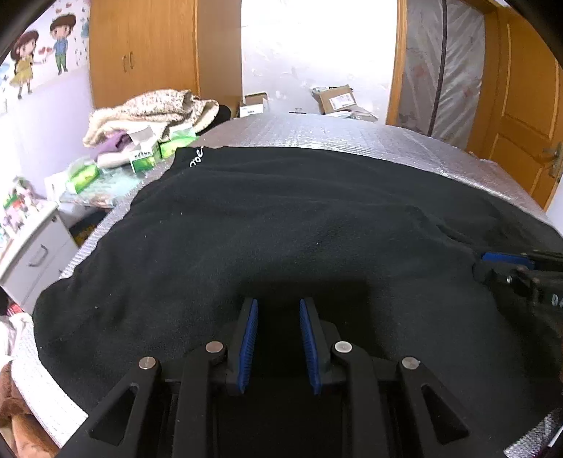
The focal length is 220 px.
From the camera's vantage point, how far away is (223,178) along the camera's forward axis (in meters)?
0.190

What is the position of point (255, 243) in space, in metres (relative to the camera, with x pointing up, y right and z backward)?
(-0.009, -0.016, -0.142)

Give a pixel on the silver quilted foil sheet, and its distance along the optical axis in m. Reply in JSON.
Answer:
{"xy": [354, 132], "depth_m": 0.411}

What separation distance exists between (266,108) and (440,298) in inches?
56.40

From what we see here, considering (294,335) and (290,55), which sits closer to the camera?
(294,335)

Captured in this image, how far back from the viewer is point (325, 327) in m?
0.087

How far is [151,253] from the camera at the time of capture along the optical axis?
0.144m

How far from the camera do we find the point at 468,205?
0.222 metres

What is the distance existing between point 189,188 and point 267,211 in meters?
0.075

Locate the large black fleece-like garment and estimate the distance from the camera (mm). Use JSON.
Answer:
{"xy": [282, 227], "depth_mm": 150}

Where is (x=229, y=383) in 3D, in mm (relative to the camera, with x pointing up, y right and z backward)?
(-49, -17, -58)

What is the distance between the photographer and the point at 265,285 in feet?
0.408

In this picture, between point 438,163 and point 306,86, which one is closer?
point 438,163

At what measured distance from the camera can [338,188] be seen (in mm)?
203

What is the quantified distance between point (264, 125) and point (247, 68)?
1134 millimetres

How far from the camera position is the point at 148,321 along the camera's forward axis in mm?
107

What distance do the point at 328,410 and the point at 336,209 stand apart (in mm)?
124

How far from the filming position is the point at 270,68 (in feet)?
3.799

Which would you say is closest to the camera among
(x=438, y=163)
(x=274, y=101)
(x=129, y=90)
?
(x=438, y=163)
